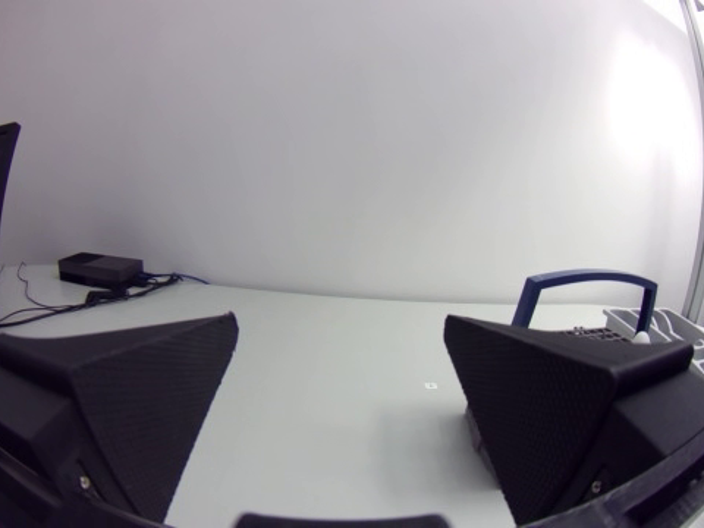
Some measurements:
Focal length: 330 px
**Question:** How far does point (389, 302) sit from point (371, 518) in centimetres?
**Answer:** 59.1

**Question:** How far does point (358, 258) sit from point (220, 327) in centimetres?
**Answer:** 72.2

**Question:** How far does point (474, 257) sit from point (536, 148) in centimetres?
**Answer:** 33.8

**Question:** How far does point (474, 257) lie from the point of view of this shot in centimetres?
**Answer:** 81.6

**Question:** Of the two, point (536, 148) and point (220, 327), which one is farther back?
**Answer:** point (536, 148)

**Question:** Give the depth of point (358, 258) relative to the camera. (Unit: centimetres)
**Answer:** 81.1

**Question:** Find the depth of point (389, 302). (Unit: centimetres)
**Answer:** 80.6

